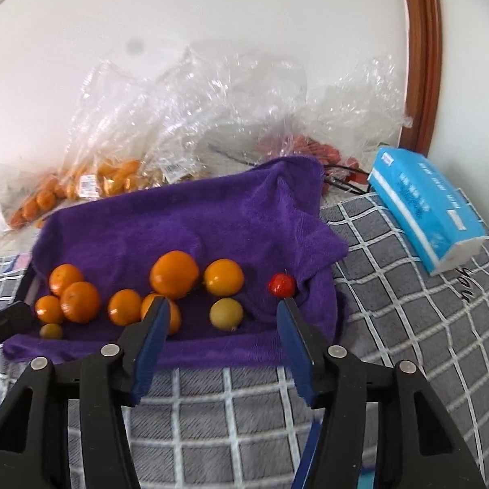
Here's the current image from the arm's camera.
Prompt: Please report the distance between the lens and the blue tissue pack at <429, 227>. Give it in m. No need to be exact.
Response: 0.19 m

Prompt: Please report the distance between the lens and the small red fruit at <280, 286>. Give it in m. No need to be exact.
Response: 0.20 m

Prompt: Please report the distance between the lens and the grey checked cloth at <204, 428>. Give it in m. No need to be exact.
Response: 0.15 m

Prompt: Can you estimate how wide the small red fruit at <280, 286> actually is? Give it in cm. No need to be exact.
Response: 2 cm

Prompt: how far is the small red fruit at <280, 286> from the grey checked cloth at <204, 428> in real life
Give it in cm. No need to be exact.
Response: 13 cm

